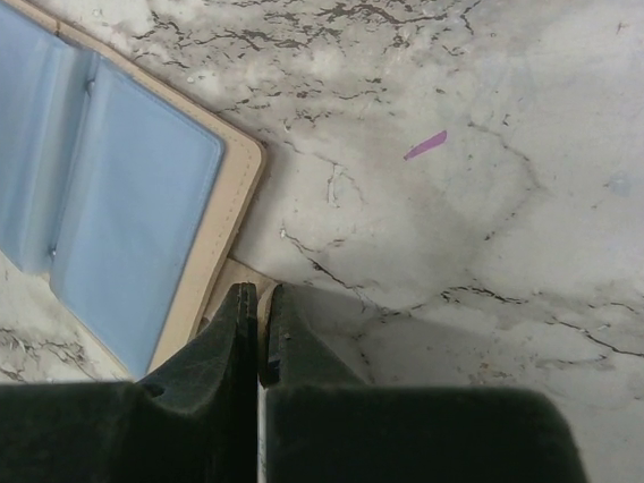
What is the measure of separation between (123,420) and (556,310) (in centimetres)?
11.1

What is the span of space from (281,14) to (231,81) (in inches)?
0.97

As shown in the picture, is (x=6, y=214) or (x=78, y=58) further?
(x=6, y=214)

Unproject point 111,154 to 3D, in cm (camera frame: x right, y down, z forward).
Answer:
(-7.4, -3.0, 16.7)

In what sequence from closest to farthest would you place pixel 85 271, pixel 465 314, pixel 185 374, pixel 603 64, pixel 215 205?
pixel 185 374 → pixel 603 64 → pixel 465 314 → pixel 215 205 → pixel 85 271

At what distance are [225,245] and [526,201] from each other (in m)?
0.085

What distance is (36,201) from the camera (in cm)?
18.5

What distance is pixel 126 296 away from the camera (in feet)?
0.572

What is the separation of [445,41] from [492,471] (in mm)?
109

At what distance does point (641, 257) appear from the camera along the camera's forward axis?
110 mm

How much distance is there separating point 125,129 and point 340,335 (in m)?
0.099

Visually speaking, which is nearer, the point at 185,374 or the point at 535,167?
the point at 185,374

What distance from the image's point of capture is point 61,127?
0.173m

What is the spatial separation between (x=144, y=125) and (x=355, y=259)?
0.270ft

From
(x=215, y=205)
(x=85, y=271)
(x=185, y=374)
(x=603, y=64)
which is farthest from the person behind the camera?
(x=85, y=271)

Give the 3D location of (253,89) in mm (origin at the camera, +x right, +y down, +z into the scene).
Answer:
(-21, -45, 144)

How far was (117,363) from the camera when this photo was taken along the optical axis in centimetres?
18.7

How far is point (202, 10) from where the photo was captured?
146 millimetres

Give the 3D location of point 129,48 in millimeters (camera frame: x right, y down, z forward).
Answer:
(-66, -66, 162)

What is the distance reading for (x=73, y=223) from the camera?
0.184 metres

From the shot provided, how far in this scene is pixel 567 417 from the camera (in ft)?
0.403

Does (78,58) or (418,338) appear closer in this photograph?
(418,338)

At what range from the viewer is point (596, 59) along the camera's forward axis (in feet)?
0.349
